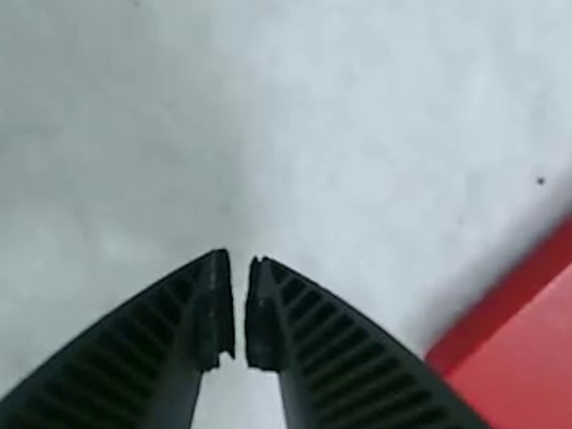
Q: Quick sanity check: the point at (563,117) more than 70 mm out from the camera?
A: yes
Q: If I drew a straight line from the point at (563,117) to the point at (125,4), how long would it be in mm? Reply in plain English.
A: The segment joining the point at (563,117) and the point at (125,4) has a length of 70 mm.
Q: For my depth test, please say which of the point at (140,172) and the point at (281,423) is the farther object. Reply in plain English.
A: In terms of distance to the camera, between the point at (140,172) and the point at (281,423) the larger belongs to the point at (281,423).
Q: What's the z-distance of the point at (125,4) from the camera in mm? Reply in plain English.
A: Relative to the camera, the point at (125,4) sits at a depth of 108 mm.
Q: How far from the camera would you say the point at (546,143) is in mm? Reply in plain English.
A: In camera coordinates, the point at (546,143) has a depth of 117 mm.
